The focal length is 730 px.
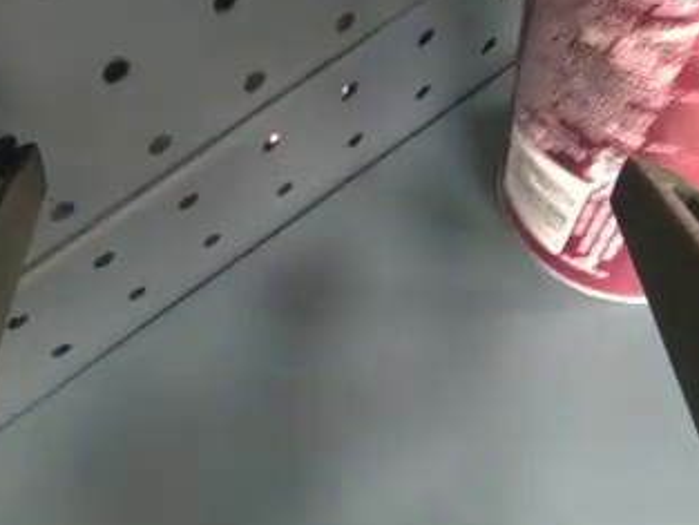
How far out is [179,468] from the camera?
7.48 inches

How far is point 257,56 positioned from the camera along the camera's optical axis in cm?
15.4

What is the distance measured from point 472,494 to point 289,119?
0.100 m

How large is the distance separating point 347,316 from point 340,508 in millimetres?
49

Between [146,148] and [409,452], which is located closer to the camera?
[146,148]

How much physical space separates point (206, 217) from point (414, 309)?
0.200ft

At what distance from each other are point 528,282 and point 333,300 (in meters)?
0.052

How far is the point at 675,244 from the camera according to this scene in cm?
11.2

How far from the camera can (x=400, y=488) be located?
183 mm

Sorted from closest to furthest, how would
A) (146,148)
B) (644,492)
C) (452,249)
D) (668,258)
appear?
(668,258) → (146,148) → (644,492) → (452,249)

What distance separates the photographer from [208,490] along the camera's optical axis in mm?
187

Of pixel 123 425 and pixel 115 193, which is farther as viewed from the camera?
pixel 123 425

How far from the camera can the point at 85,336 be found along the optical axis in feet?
0.625

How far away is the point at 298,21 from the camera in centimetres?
15.4

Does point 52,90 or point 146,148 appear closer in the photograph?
point 52,90

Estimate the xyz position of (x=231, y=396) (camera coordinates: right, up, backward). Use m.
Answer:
(-0.032, -0.036, -0.196)

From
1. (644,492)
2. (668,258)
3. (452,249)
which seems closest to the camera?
(668,258)

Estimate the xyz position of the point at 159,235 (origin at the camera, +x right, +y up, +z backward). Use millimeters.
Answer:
(-48, 7, -180)

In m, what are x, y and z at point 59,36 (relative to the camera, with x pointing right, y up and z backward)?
(-0.049, 0.038, -0.118)

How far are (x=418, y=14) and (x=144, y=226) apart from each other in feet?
0.279

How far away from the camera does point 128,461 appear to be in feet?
0.626

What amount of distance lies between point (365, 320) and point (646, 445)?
0.240 ft

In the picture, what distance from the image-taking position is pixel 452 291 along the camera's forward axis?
0.666 feet
